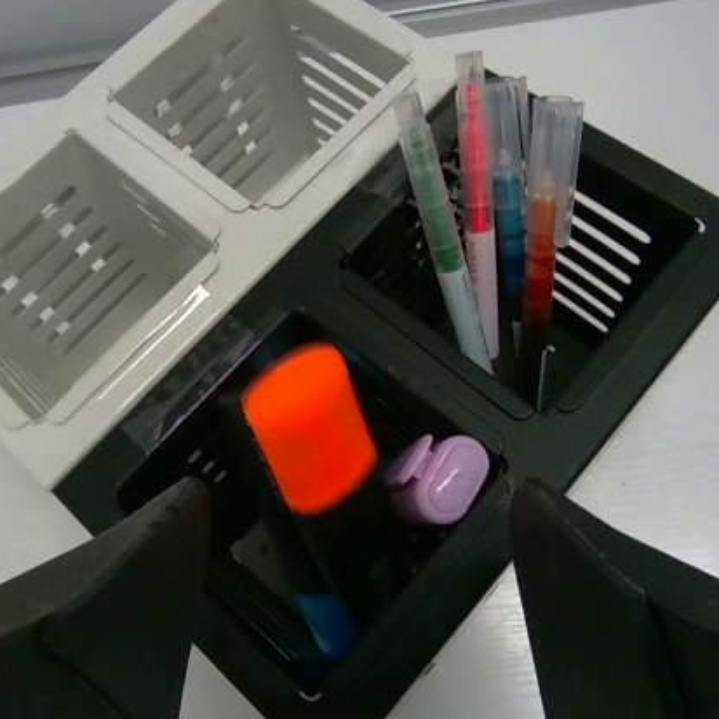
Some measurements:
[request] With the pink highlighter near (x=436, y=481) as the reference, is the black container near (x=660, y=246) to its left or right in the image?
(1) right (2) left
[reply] 1
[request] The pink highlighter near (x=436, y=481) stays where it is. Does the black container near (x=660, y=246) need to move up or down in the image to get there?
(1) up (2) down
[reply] 2
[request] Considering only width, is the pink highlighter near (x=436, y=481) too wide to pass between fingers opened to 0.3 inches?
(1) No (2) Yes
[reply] 2
